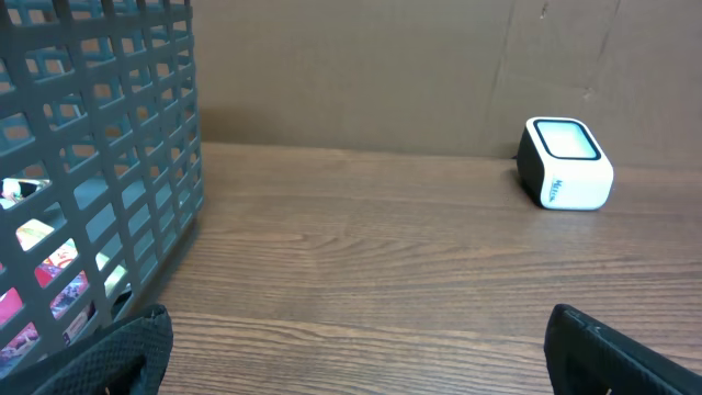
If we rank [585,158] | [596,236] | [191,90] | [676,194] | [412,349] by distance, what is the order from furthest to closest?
1. [676,194]
2. [585,158]
3. [596,236]
4. [191,90]
5. [412,349]

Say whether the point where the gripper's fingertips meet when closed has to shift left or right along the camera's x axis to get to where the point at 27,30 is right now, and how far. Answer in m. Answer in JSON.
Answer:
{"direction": "left", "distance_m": 0.127}

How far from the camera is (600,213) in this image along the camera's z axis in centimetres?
46.5

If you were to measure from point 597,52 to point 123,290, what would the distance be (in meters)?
0.650

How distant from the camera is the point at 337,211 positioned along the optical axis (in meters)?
0.452

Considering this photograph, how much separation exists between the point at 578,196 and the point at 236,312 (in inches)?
17.01

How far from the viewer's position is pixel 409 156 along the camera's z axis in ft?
1.984

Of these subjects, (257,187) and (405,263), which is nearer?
(405,263)

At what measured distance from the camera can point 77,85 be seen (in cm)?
16.8

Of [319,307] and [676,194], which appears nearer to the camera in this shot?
[319,307]

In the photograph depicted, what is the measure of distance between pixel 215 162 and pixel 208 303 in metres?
0.301

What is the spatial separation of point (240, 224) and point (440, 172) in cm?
30.8

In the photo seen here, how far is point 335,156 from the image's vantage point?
59.5 cm

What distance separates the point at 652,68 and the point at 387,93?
1.293 feet

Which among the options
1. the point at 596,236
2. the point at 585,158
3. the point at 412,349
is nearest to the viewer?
the point at 412,349

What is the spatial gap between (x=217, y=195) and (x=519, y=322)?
0.382 metres

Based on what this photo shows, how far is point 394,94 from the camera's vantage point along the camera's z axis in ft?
1.902

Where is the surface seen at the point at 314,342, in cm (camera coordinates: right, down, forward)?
(-3.1, 11.6, 28.4)

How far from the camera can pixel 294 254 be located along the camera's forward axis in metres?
0.379

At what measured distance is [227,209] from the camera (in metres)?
0.449

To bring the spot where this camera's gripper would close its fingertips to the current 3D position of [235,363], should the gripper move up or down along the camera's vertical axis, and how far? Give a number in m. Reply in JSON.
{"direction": "down", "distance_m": 0.091}

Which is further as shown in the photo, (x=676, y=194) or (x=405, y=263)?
(x=676, y=194)

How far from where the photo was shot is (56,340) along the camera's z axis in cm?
16.9

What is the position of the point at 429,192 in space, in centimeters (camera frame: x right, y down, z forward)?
(10.7, -0.8, 50.1)

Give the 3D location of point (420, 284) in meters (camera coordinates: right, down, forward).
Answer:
(0.066, 0.084, 0.346)

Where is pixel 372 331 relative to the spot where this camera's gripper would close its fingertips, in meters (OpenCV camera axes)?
(0.017, 0.077, 0.200)

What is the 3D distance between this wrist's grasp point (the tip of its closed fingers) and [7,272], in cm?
14.5
